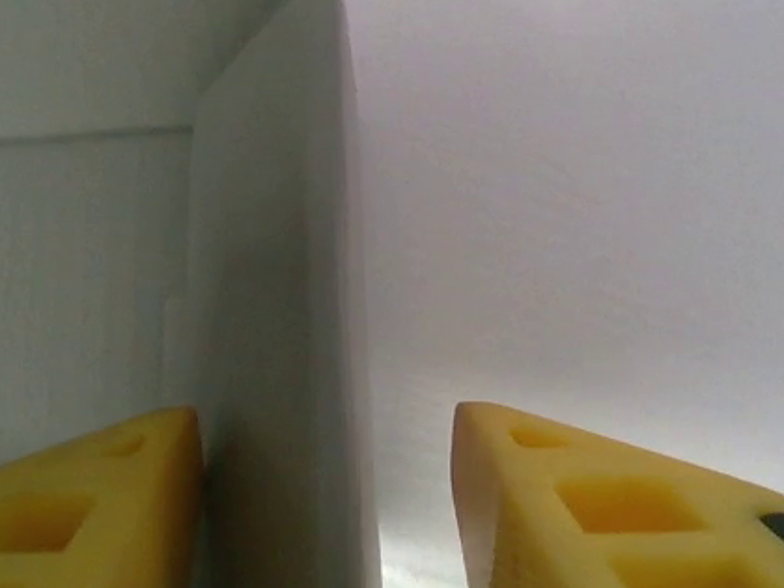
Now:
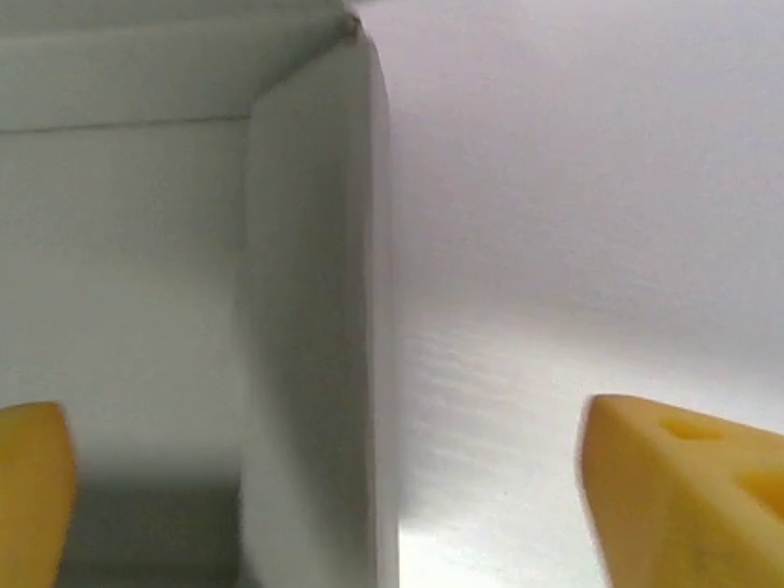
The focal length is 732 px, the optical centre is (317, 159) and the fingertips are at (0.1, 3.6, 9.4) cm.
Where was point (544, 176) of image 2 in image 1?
[533, 181]
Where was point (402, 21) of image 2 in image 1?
out of view
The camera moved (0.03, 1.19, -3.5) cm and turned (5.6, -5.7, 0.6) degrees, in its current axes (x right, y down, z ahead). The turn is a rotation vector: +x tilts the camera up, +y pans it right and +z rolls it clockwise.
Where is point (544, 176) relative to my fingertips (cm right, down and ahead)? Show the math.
Same point in image 1: (533, 181)
Lens distortion: small
Corrected for the turn = (533, 181) rotated by (-5.6, 5.7, -0.6) degrees = (618, 252)
Parallax in y = 252 - 176 = 76 px
Pixels from centre = 252 - 159 = 93 px
Depth = (focal length * move down - pixels from centre * move ahead) / parallax = (732 * 1.19 - 93 * (-3.5)) / 76 = (871.08 - (-325.5)) / 76 = 1196.58 / 76 = 15.7 cm
Right of the camera = (x - centre x) * depth / focal length = (544 - 317) * 15.7 / 732 = 4.9 cm
Down from the camera = (y - centre y) * depth / focal length = (176 - 159) * 15.7 / 732 = 0.4 cm
Offset = (right, down, depth) - fingertips = (4.9, 0.4, 15.7) - (0.1, 3.6, 9.4) = (4.8, -3.2, 6.3) cm
Would the fingertips close on that exact spot? no
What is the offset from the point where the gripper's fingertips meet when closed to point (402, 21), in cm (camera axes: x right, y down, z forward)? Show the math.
Same point in image 1: out of view, so can't triangulate
Depth: about 16.5 cm
Right of the camera = (x - centre x) * depth / focal length = (402 - 317) * 16.5 / 732 = 1.9 cm
Down from the camera = (y - centre y) * depth / focal length = (21 - 159) * 16.5 / 732 = -3.1 cm
Offset = (right, down, depth) - fingertips = (1.9, -3.1, 16.5) - (0.1, 3.6, 9.4) = (1.8, -6.7, 7.1) cm
Would the fingertips close on that exact spot? no
